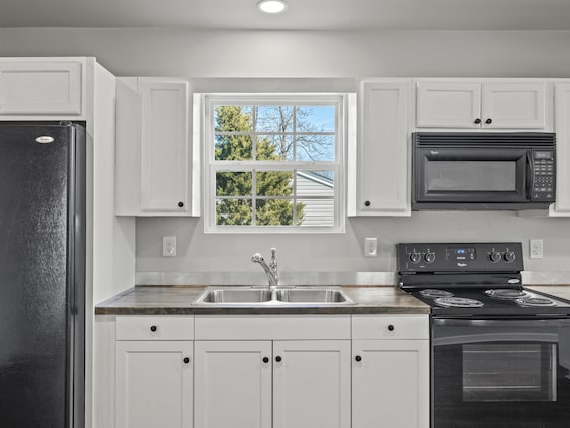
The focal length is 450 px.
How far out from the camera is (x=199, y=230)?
277cm

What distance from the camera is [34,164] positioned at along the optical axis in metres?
1.97

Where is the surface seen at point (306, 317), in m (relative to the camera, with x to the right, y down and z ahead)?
(0.10, 0.49, 2.12)

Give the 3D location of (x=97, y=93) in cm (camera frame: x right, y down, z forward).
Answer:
(-91, -59, 217)

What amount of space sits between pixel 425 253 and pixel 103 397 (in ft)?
6.29

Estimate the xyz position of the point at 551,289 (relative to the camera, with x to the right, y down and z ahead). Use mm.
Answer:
(1580, 446, 2681)

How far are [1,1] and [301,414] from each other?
105 inches

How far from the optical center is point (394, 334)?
2.13 metres

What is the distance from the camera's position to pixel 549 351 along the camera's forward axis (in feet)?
6.92

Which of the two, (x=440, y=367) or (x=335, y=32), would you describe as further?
(x=335, y=32)

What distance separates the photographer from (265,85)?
2.60m

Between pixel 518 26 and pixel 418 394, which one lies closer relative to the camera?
pixel 418 394

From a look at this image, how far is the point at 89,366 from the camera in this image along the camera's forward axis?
210 centimetres

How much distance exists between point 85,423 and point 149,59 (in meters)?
2.06

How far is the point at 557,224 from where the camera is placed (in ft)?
9.21

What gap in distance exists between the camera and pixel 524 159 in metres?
2.45

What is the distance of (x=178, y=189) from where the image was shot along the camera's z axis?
8.06 ft

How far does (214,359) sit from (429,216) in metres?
1.55

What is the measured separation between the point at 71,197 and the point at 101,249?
319 millimetres

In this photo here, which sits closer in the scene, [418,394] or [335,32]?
[418,394]

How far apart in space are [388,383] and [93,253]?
1518 millimetres
